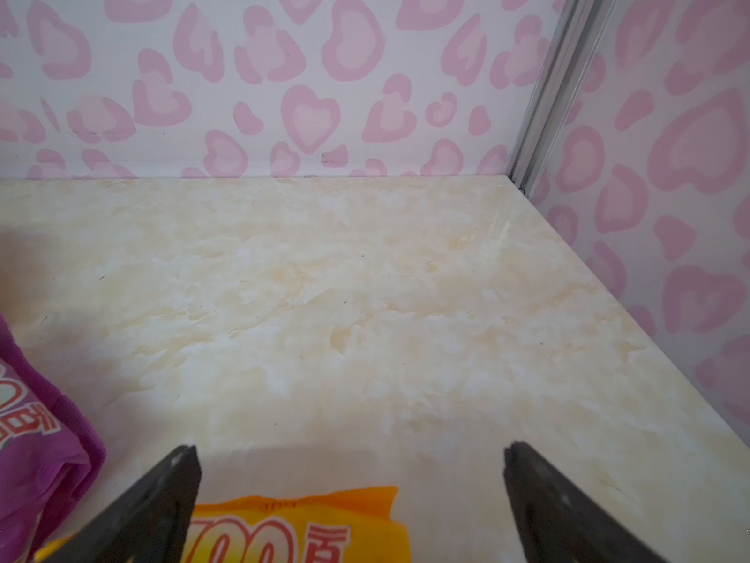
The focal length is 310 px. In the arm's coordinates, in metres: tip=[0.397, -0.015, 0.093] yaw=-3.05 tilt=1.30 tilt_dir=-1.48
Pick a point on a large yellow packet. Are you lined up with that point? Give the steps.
Large yellow packet: pixel (338, 526)
Going straight down, the gripper lands at: (345, 511)
Offset right in the image ≈ -0.002 m
Offset up in the image ≈ -0.005 m
Image right, in the arm's axes = (cos(yaw), sin(yaw)) = (cos(-3.05), sin(-3.05)) = (-0.996, -0.091)
Image up, in the arm's axes = (-sin(yaw), cos(yaw)) = (0.091, -0.996)
Move = offset right × image right + offset up × image up = -0.002 × (-0.996, -0.091) + (-0.005) × (0.091, -0.996) = (0.002, 0.005) m
Goal = tip + move = (0.397, -0.015) + (0.002, 0.005) = (0.399, -0.010) m
Distance to move = √(0.002² + 0.005²) = 0.005 m
Lined up (within 0.02 m)? 0.005 < 0.02, so yes
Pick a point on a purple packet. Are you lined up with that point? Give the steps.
Purple packet: pixel (3, 454)
Going straight down, the gripper lands at: (345, 511)
Offset right in the image ≈ -0.131 m
Offset up in the image ≈ 0.014 m
Image right, in the arm's axes = (cos(yaw), sin(yaw)) = (cos(-3.05), sin(-3.05)) = (-0.996, -0.091)
Image up, in the arm's axes = (-sin(yaw), cos(yaw)) = (0.091, -0.996)
Move = offset right × image right + offset up × image up = -0.131 × (-0.996, -0.091) + 0.014 × (0.091, -0.996) = (0.132, -0.002) m
Goal = tip + move = (0.397, -0.015) + (0.132, -0.002) = (0.529, -0.017) m
Distance to move = √(0.132² + (-0.002)²) = 0.132 m
Lined up (within 0.02 m)? 0.132 ≥ 0.02, so no
